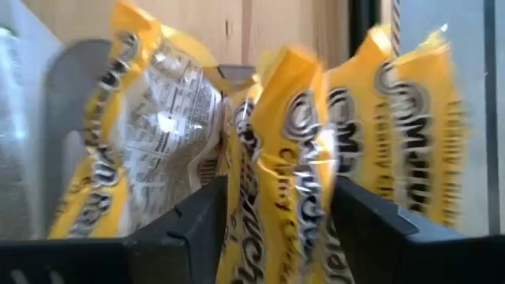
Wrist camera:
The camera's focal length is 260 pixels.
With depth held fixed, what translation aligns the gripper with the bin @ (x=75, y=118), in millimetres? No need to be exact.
Approximately 140 mm left and 8 mm up.
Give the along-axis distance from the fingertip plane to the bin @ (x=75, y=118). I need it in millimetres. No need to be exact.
Something like 78 mm.
